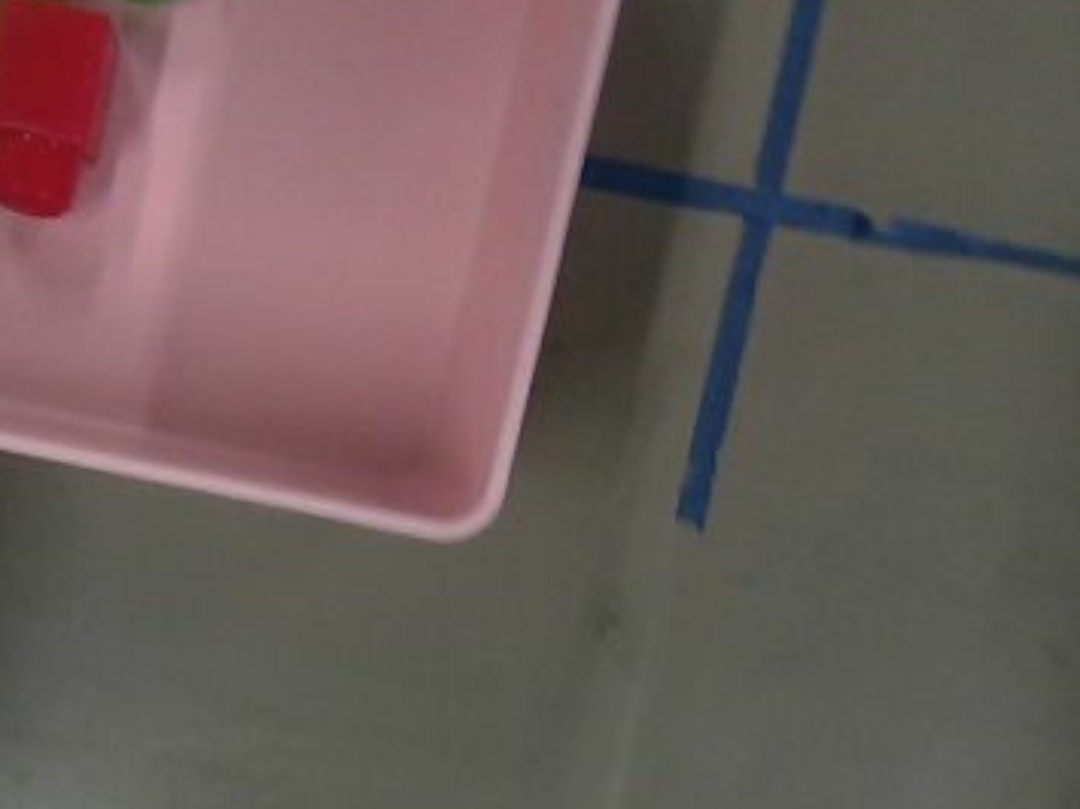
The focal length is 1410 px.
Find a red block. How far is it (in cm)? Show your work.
Pixel: (56, 50)
Endpoints: (33, 214), (59, 0)
Apparent size = √((59 - 33)² + (214 - 0)²) = 216 px
True size ≈ 5.9 cm
Depth = focal length × true size / apparent size = 1410 × 5.9 / 216 = 38.5 cm
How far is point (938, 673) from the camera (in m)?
0.468
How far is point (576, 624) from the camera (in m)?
0.460
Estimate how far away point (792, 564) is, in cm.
46.2
